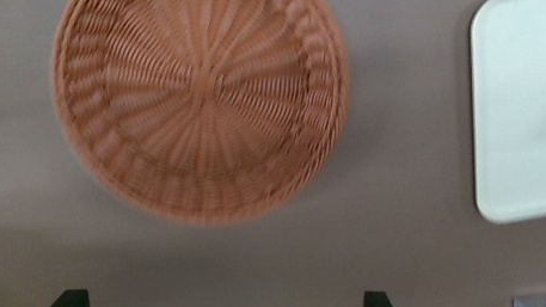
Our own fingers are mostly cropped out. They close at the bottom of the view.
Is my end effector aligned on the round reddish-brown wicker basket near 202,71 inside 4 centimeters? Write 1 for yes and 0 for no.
0
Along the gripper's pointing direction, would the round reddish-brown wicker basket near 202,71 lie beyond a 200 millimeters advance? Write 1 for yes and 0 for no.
1
